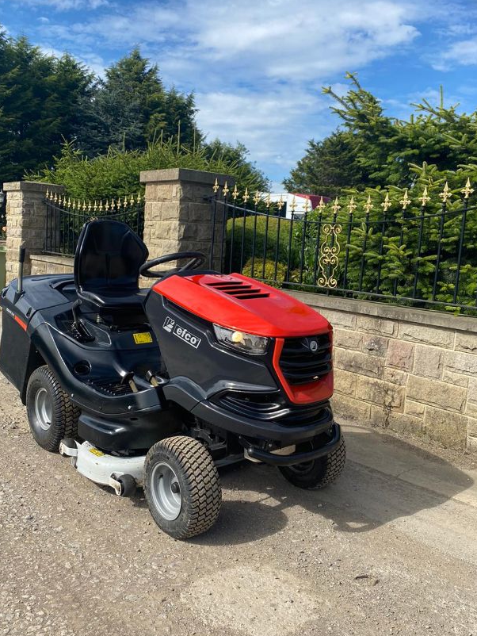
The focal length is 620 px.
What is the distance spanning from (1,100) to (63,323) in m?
20.5

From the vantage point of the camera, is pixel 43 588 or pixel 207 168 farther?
pixel 207 168

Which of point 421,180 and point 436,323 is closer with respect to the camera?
point 436,323

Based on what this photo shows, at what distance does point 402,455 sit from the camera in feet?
15.2

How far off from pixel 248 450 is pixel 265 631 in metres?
0.83

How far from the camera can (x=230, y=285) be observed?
3.43 m

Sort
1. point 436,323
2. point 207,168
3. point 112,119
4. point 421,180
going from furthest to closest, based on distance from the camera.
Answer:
1. point 112,119
2. point 207,168
3. point 421,180
4. point 436,323

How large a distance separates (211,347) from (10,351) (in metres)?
2.18

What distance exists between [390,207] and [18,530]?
395 centimetres

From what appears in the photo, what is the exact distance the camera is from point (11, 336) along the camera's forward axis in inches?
180

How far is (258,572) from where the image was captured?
292cm

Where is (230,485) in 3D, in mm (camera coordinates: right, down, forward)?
(-48, 1041, 3844)

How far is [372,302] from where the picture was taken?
536cm

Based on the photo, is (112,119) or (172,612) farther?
(112,119)

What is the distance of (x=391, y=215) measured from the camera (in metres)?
5.63

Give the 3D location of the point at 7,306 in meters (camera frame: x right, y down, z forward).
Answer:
(-1.76, -0.09, 4.65)

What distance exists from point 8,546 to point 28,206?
799 cm

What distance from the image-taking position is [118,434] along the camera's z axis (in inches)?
134

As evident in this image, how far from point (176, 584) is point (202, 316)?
1.26 meters

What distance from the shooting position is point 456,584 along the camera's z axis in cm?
295

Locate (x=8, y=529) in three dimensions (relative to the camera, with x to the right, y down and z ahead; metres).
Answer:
(-1.19, 1.09, 3.15)

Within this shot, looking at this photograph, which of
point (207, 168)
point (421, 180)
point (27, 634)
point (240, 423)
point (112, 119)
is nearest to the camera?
point (27, 634)

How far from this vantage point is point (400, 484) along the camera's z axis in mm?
4091
